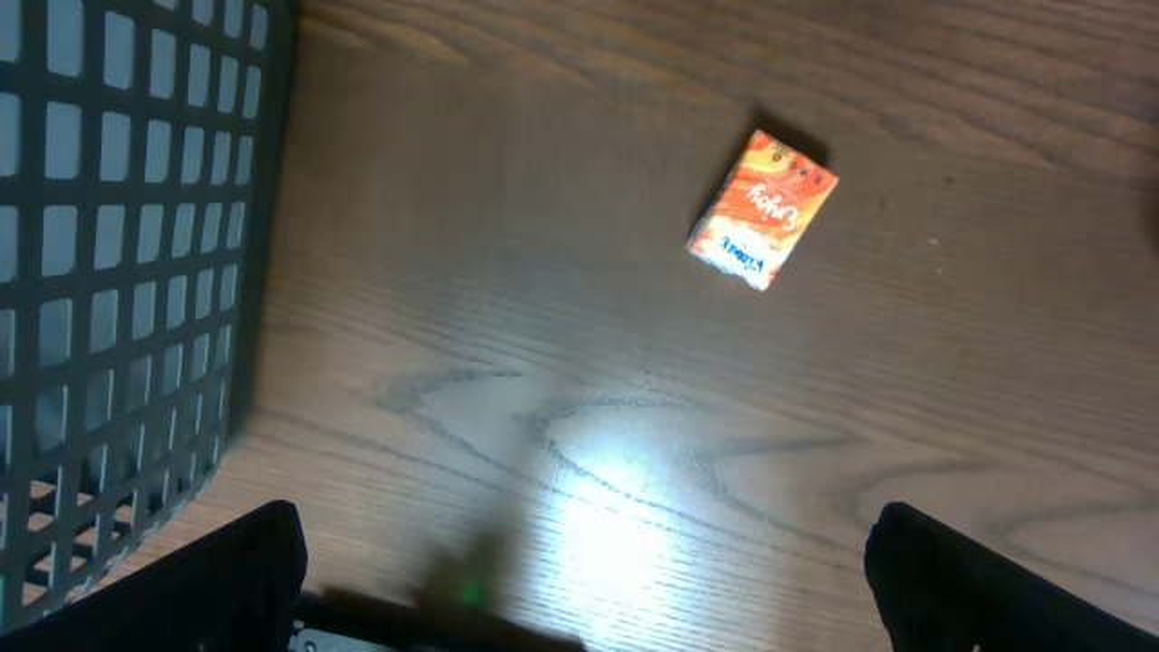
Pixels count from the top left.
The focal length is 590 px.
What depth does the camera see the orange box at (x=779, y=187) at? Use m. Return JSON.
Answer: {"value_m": 0.314}
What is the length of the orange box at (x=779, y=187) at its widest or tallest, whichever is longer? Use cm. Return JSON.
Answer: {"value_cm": 7.3}
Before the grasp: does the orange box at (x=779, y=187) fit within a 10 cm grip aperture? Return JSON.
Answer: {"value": true}
